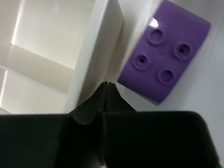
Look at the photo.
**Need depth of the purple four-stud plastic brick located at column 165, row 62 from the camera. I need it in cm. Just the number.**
9

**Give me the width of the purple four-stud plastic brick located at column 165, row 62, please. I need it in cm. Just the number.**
3

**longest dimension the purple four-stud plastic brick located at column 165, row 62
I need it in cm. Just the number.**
6

